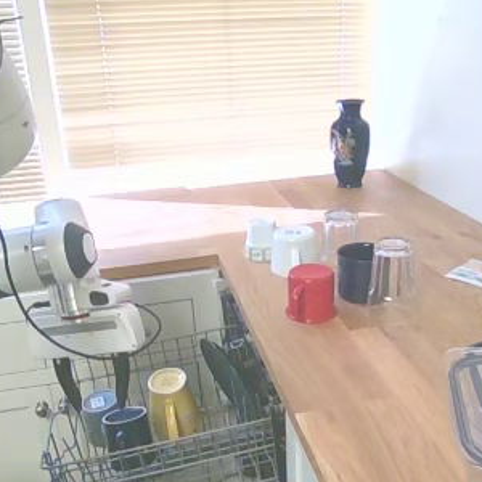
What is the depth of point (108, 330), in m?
1.014
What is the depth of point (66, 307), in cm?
99.9
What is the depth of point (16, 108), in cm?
72.6
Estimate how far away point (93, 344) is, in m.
1.027
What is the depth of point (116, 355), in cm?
102.7
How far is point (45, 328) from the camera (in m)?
1.051
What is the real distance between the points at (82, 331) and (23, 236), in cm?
20.0
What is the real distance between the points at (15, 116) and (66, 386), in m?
0.502
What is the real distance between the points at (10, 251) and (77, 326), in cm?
19.1
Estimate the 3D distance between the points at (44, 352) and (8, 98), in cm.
48.2
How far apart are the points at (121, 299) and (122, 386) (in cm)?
15.0
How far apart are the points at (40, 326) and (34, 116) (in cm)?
40.6
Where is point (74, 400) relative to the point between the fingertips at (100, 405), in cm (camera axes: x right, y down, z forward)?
-4.4, -0.8, 0.0
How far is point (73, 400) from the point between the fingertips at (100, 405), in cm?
4.7
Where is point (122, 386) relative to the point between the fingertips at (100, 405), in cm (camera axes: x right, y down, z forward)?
4.3, -3.7, -2.6
